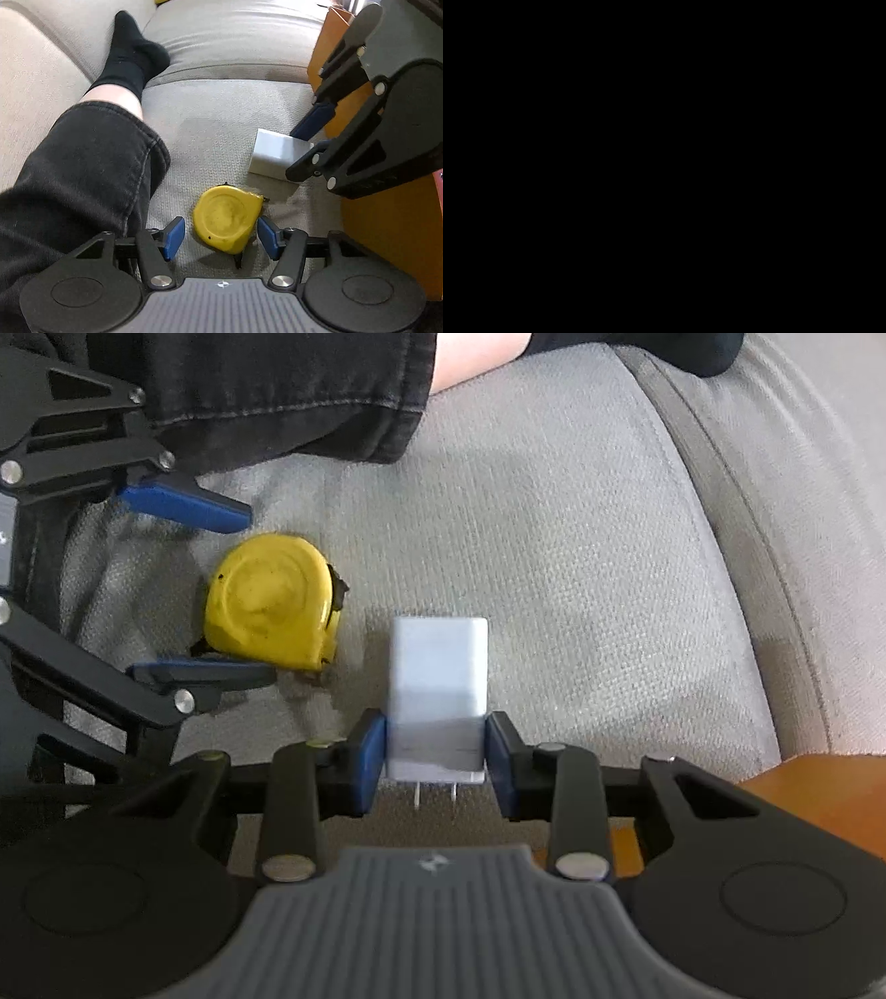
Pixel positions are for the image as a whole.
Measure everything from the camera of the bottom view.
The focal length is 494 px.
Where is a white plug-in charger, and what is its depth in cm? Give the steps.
Position in the image: (438, 688)
Edge pixels: (435, 783), (437, 616)
Size in the image = sqrt((437 - 435)^2 + (783 - 616)^2) = 167 px
Actual size: about 4.8 cm
Distance = focal length * actual size / size in the image = 494 * 4.8 / 167 = 14.2 cm
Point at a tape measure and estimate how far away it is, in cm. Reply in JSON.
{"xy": [271, 605], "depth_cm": 18.1}
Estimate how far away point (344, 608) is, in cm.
20.3
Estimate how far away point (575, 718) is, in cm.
19.1
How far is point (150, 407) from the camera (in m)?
0.15
